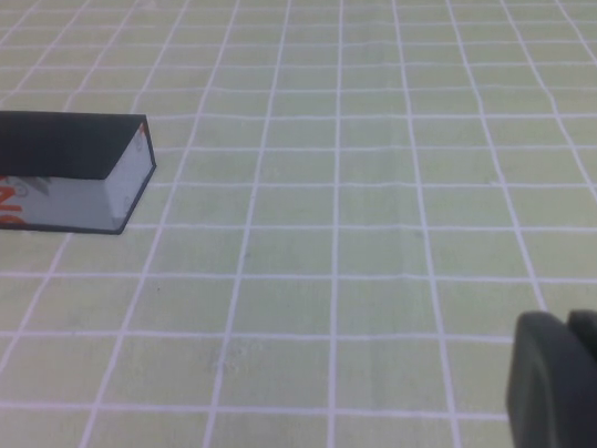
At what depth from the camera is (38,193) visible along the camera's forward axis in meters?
0.375

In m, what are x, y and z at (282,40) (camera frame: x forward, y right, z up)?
(0.610, -0.014, 0.164)

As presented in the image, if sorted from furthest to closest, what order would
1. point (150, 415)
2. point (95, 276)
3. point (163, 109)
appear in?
point (163, 109)
point (95, 276)
point (150, 415)

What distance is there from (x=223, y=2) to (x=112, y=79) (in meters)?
0.180

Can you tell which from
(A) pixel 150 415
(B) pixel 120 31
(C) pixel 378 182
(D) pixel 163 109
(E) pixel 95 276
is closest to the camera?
(A) pixel 150 415

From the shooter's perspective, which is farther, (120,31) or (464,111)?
(120,31)

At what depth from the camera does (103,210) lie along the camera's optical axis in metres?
0.379

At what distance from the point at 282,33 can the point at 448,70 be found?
0.162 metres

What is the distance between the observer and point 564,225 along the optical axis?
38.3 centimetres

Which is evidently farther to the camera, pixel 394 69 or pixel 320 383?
pixel 394 69

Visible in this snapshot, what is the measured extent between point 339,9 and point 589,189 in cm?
34.2

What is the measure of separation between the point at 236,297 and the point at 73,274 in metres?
0.092

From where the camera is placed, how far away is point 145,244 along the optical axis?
386 mm

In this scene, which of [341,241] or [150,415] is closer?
[150,415]

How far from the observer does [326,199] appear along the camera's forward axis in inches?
16.33

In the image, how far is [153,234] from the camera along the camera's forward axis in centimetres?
39.3

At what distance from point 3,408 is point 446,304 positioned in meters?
0.212

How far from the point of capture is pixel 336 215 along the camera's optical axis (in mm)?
400

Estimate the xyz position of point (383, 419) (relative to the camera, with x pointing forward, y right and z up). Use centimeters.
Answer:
(28.4, 3.6, -8.3)

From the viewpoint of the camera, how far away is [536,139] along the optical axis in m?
0.458

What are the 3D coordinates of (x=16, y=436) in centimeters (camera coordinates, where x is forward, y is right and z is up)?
(28.6, -11.9, -9.0)

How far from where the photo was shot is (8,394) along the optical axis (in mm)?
304

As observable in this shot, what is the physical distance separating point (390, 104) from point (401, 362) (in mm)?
251
